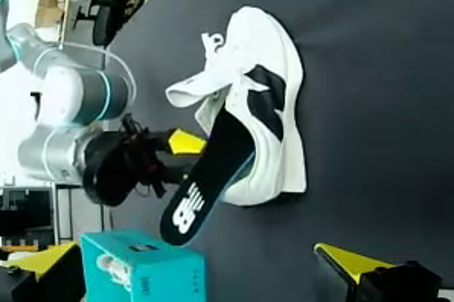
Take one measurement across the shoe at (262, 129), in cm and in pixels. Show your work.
Real span ~ 24.8 cm
Endpoints: (211, 35), (297, 192)
Span in pixels = sqrt((297 - 211)**2 + (192 - 35)**2) = 179 px
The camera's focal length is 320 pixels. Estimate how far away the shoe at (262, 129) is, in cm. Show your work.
Depth = focal length * real span / span in pixels = 320 * 24.8 / 179 = 44.3 cm
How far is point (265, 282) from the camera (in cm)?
45.1
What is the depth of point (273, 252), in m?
0.444
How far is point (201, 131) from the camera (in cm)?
62.3
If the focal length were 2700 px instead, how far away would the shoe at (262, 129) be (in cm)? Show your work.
Depth = focal length * real span / span in pixels = 2700 * 24.8 / 179 = 374.1 cm
